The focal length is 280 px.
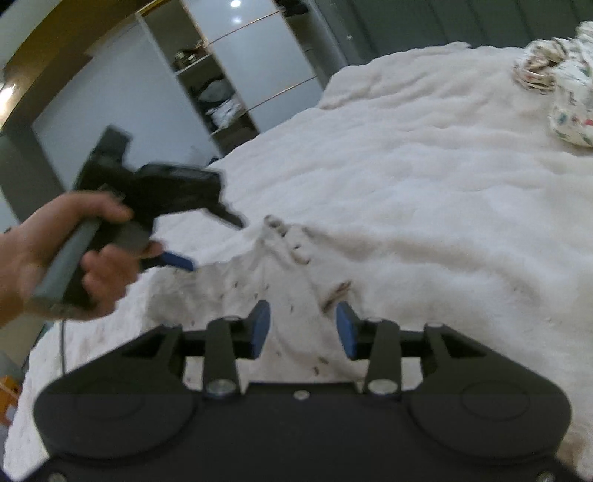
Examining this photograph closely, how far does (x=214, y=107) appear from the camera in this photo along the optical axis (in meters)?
1.923

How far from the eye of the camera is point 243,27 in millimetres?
1558

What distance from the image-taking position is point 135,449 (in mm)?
34

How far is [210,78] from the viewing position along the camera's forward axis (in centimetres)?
184.5

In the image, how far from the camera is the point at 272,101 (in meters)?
1.905

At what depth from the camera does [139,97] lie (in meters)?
1.842

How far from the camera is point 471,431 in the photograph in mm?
39

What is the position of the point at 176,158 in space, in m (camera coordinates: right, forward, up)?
(-1.129, 2.173, 0.844)

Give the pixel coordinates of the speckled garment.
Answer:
[282,293]

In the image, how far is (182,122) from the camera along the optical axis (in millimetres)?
2046

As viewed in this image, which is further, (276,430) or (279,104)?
(279,104)

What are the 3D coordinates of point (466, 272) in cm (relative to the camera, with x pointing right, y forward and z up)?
(13.9, 20.5, -1.7)

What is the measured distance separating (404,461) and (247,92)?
2246mm

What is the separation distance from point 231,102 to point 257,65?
36.1 centimetres

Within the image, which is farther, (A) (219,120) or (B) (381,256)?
(A) (219,120)

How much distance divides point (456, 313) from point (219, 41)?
230.1 centimetres

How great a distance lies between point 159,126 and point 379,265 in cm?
247.1

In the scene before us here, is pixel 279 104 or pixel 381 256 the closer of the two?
pixel 381 256
